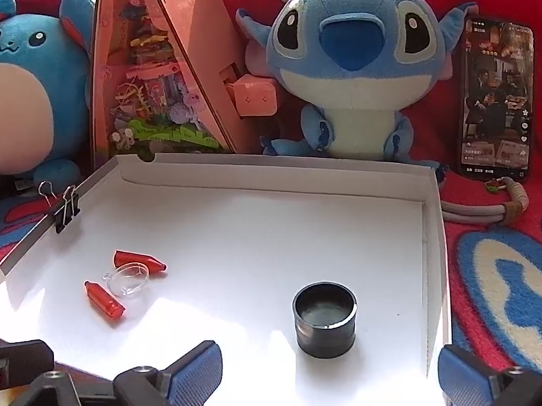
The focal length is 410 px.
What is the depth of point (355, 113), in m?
0.321
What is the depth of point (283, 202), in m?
0.339
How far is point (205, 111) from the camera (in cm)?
32.7
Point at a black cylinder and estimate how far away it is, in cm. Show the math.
Pixel: (325, 308)
Endpoints: (324, 282), (324, 358)
Span in the image = 358 - 282 = 76 px
True span ≈ 4.2 cm
Depth = focal length · true span / span in the image = 410 · 4.2 / 76 = 22.7 cm
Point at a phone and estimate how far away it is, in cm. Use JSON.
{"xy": [496, 140], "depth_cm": 37.2}
